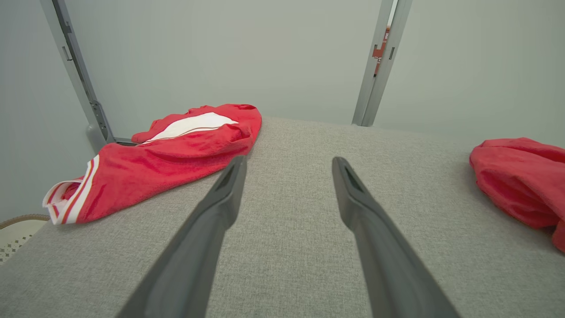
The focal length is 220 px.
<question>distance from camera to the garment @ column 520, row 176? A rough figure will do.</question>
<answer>The z-distance from the camera to the garment @ column 520, row 176 is 22 centimeters.</answer>
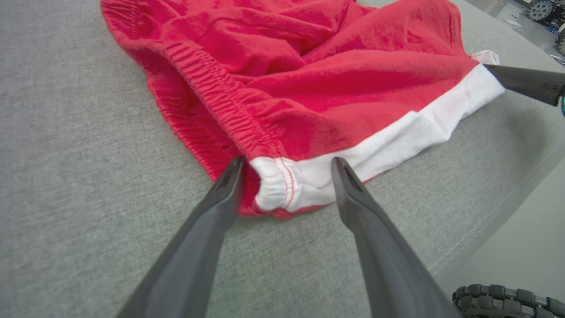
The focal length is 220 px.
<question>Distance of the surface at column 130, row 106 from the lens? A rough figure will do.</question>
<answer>As far as I can tell, the surface at column 130, row 106 is 12 centimeters from the camera.</answer>
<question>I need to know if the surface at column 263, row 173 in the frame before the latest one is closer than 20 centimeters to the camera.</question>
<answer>No.</answer>
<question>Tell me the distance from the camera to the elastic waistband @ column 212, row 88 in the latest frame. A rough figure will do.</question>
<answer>The estimated depth of the elastic waistband @ column 212, row 88 in the latest frame from the camera is 10 centimeters.</answer>
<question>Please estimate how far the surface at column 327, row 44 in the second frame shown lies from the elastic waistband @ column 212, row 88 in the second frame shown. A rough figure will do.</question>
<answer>Measured in 3D, the distance from the surface at column 327, row 44 in the second frame shown to the elastic waistband @ column 212, row 88 in the second frame shown is 10 centimeters.</answer>
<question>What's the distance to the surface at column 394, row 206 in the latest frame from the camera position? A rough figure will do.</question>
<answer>Looking through the camera, the surface at column 394, row 206 in the latest frame is about 13 centimeters away.</answer>
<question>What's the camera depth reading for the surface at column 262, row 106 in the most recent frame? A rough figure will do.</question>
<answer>The camera is separated from the surface at column 262, row 106 in the most recent frame by 11 centimeters.</answer>
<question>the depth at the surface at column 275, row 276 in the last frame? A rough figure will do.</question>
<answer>Looking through the camera, the surface at column 275, row 276 in the last frame is about 10 centimeters away.</answer>
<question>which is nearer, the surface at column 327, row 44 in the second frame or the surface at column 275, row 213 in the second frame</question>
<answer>Between the surface at column 327, row 44 in the second frame and the surface at column 275, row 213 in the second frame, the lens is nearest to the surface at column 275, row 213 in the second frame.</answer>
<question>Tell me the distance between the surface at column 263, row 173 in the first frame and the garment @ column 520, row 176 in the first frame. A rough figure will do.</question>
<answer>The segment joining the surface at column 263, row 173 in the first frame and the garment @ column 520, row 176 in the first frame has a length of 30 centimeters.</answer>
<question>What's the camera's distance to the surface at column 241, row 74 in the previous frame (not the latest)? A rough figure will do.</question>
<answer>The range from the camera to the surface at column 241, row 74 in the previous frame (not the latest) is 71 centimeters.</answer>
